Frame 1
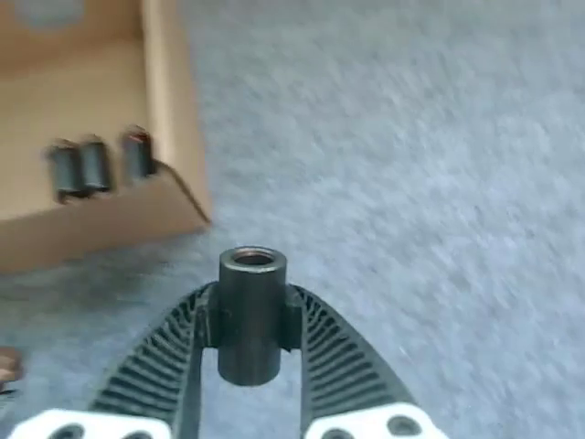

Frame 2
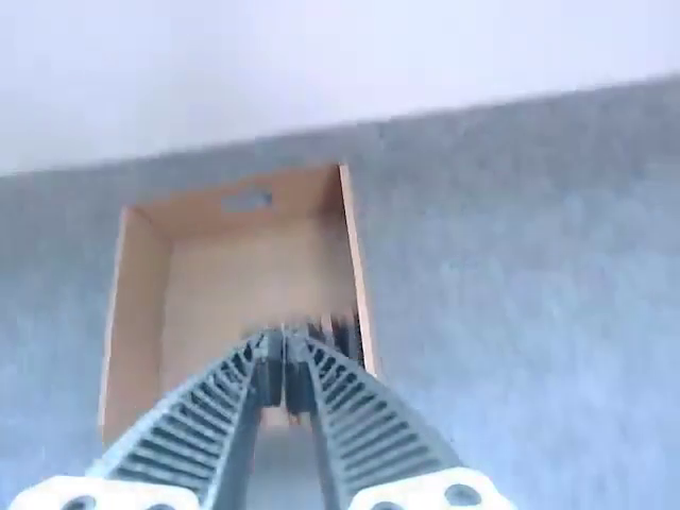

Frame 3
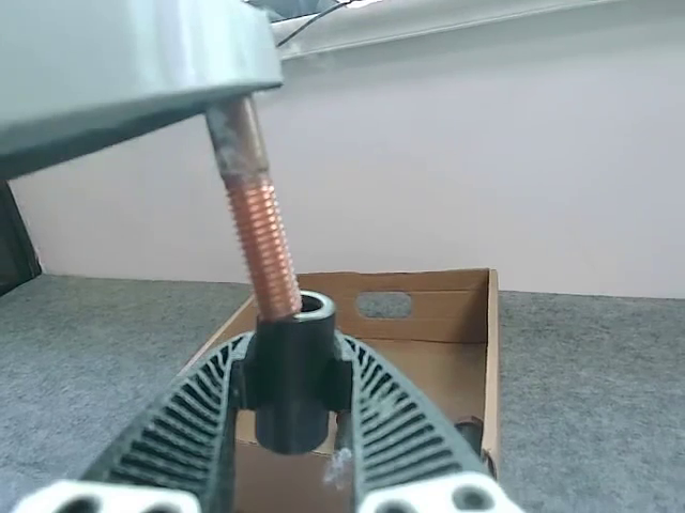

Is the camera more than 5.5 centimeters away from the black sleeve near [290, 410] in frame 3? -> Yes.
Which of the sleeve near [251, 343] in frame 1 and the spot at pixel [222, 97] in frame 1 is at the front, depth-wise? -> The sleeve near [251, 343] in frame 1.
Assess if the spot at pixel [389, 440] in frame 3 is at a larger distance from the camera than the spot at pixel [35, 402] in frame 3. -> No.
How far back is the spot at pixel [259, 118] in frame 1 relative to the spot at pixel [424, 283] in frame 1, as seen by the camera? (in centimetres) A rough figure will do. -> Approximately 6 centimeters.
